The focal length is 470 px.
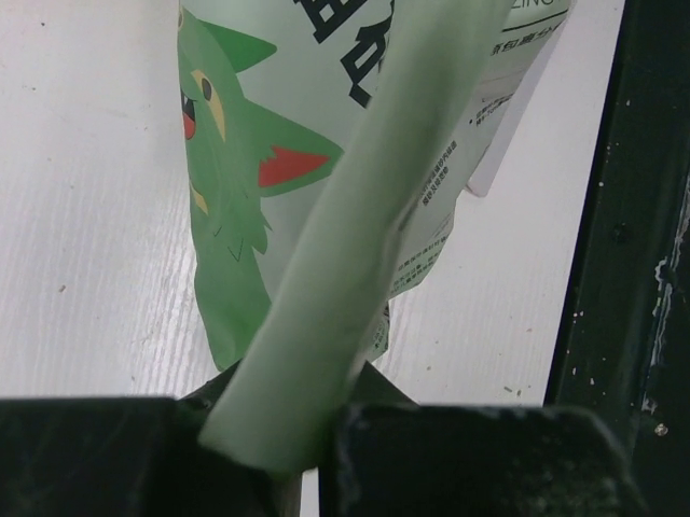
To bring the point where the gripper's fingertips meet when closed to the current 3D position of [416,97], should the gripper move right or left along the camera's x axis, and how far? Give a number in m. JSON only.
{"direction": "right", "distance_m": 0.020}

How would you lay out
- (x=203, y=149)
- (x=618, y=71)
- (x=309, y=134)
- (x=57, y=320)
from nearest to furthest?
(x=309, y=134), (x=203, y=149), (x=57, y=320), (x=618, y=71)

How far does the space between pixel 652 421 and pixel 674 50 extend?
0.25 meters

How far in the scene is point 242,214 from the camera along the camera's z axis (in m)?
0.16

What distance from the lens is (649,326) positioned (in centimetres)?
31.5

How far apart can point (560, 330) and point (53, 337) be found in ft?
1.00

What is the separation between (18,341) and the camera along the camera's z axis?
0.805 feet

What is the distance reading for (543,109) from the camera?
0.30 m

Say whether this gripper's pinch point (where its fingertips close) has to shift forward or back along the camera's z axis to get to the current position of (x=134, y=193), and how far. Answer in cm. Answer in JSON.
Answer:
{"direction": "forward", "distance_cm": 10.7}

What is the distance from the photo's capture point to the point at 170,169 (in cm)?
26.0

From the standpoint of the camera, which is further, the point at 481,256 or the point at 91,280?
the point at 481,256

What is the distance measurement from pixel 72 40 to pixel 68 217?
9.7 centimetres

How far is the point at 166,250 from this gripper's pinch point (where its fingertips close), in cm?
14.5

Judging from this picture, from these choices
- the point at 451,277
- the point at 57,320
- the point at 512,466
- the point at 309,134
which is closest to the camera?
the point at 512,466

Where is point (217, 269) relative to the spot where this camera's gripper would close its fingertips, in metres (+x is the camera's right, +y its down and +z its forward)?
(-0.043, -0.014, 0.039)

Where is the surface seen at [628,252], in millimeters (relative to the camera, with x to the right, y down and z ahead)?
(187, -4, 313)

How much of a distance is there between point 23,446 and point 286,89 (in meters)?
0.12

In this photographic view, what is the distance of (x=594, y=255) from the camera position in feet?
1.02

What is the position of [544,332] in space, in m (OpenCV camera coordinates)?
(0.128, 0.048, 0.303)

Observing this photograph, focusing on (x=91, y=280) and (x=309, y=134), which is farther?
(x=91, y=280)

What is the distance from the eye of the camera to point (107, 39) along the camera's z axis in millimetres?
253

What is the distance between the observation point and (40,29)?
9.73 inches

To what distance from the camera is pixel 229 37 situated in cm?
13.6

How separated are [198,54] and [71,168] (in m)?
0.15

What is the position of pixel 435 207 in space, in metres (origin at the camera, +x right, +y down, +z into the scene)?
(0.029, -0.017, 0.153)

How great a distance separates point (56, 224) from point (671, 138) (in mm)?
387

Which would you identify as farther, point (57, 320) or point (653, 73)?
point (653, 73)
